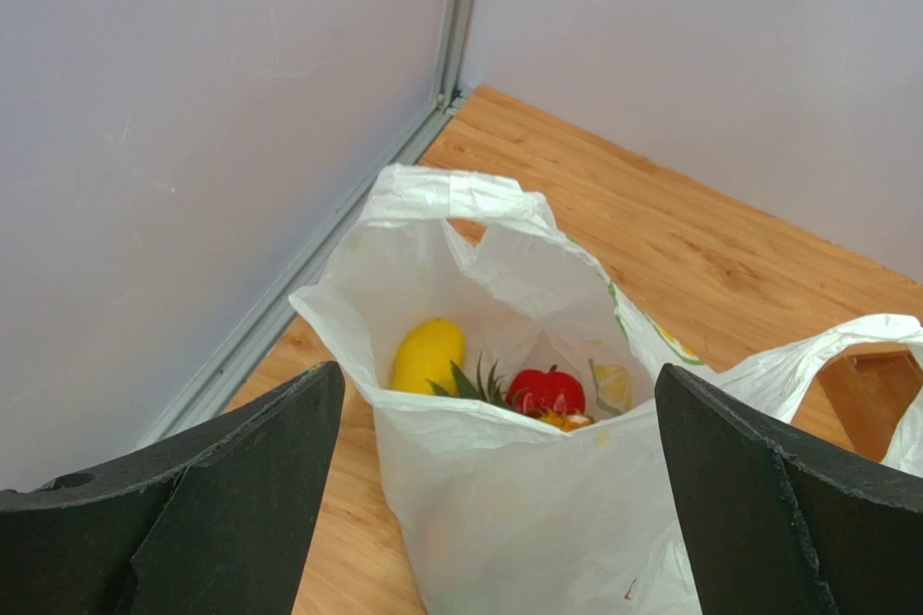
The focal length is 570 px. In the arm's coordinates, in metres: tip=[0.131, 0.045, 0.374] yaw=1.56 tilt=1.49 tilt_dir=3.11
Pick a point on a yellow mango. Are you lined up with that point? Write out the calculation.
Yellow mango: at (428, 356)
Going straight down, the gripper lands at: (398, 595)
Error right in the image ≈ 0.000 m
Error up in the image ≈ 0.168 m
Image right, in the arm's axes = (cos(yaw), sin(yaw)) = (cos(1.56), sin(1.56)) = (0.011, 1.000)
Image up, in the arm's axes = (-sin(yaw), cos(yaw)) = (-1.000, 0.011)
Move = error right × image right + error up × image up = 0.000 × (0.011, 1.000) + 0.168 × (-1.000, 0.011) = (-0.168, 0.002) m
Goal = tip + move = (0.131, 0.045) + (-0.168, 0.002) = (-0.037, 0.047) m
Length of the move = √((-0.168)² + 0.002²) = 0.168 m
Lined up (within 0.02 m)? 0.168 ≥ 0.02, so no
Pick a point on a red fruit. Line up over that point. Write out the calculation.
Red fruit: at (548, 390)
Going straight down, the gripper lands at: (398, 595)
Error right in the image ≈ 0.105 m
Error up in the image ≈ 0.152 m
Image right, in the arm's axes = (cos(yaw), sin(yaw)) = (cos(1.56), sin(1.56)) = (0.011, 1.000)
Image up, in the arm's axes = (-sin(yaw), cos(yaw)) = (-1.000, 0.011)
Move = error right × image right + error up × image up = 0.105 × (0.011, 1.000) + 0.152 × (-1.000, 0.011) = (-0.151, 0.107) m
Goal = tip + move = (0.131, 0.045) + (-0.151, 0.107) = (-0.020, 0.152) m
Length of the move = √((-0.151)² + 0.107²) = 0.185 m
Already lined up (within 0.02 m)? 0.185 ≥ 0.02, so no
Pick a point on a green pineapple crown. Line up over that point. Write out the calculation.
Green pineapple crown: at (474, 382)
Going straight down, the gripper lands at: (398, 595)
Error right in the image ≈ 0.043 m
Error up in the image ≈ 0.163 m
Image right, in the arm's axes = (cos(yaw), sin(yaw)) = (cos(1.56), sin(1.56)) = (0.011, 1.000)
Image up, in the arm's axes = (-sin(yaw), cos(yaw)) = (-1.000, 0.011)
Move = error right × image right + error up × image up = 0.043 × (0.011, 1.000) + 0.163 × (-1.000, 0.011) = (-0.163, 0.045) m
Goal = tip + move = (0.131, 0.045) + (-0.163, 0.045) = (-0.032, 0.090) m
Length of the move = √((-0.163)² + 0.045²) = 0.169 m
Already lined up (within 0.02 m)? 0.169 ≥ 0.02, so no
